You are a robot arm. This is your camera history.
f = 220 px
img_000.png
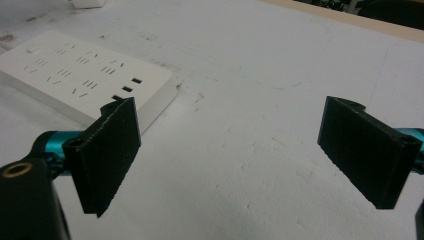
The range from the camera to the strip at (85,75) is 232 mm.
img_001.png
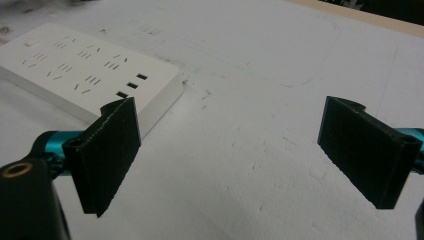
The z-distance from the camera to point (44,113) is 226 mm.
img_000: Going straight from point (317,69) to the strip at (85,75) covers 270 mm.
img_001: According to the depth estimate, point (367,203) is 162 mm from the camera.
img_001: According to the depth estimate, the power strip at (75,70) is 223 mm from the camera.
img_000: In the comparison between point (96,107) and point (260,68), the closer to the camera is point (96,107).
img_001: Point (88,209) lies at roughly 69 mm from the camera.
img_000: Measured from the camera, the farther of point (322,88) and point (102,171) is point (322,88).
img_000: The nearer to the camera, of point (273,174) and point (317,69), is point (273,174).
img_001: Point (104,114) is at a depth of 83 mm.
